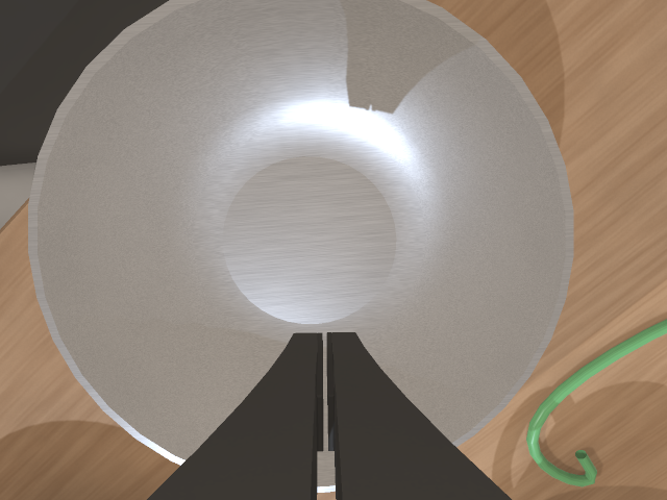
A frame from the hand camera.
Seen from the camera, the bowl at pixel (298, 213) lies at a depth of nineteen centimetres.
From where the picture was taken, point (180, 108) is about sixteen centimetres away.
The distance of point (535, 239) from the bowl at pixel (298, 213) is about ten centimetres.
The range from the camera to point (184, 101) is fifteen centimetres.
